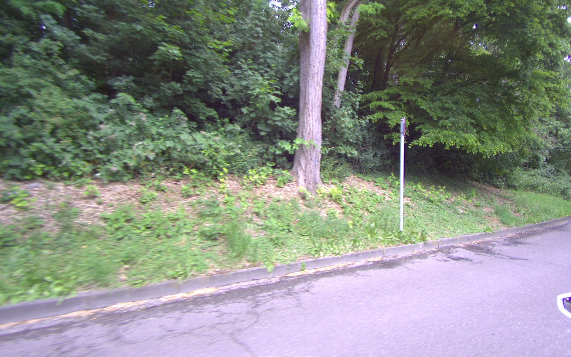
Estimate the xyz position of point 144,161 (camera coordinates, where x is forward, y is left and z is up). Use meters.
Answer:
(6.36, 3.12, 0.40)

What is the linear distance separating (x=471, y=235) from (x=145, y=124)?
8757mm

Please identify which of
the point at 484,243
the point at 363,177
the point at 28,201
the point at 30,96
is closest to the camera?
the point at 28,201

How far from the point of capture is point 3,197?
4645 millimetres

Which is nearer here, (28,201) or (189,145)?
(28,201)

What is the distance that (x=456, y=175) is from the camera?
631 inches

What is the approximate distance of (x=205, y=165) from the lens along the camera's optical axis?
701cm

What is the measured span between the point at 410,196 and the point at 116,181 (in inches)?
336

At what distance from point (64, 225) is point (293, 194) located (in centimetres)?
445

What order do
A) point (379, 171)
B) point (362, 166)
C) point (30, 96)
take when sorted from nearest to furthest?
point (30, 96), point (362, 166), point (379, 171)

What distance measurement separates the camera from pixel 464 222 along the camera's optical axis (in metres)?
8.83

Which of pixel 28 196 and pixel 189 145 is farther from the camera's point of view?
pixel 189 145

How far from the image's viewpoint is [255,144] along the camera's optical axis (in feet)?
25.4

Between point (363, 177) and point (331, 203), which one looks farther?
point (363, 177)

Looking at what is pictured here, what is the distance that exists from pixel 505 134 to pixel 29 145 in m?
15.3

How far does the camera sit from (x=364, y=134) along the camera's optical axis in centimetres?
1129

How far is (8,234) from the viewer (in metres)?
4.02

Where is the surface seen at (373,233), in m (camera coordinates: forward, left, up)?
(6.50, -1.92, -1.14)

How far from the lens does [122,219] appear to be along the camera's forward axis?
507 cm

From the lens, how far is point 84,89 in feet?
21.3

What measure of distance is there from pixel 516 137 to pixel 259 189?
1382 cm

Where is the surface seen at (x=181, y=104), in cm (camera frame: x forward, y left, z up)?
(799, 291, 200)

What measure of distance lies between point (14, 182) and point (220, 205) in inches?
140
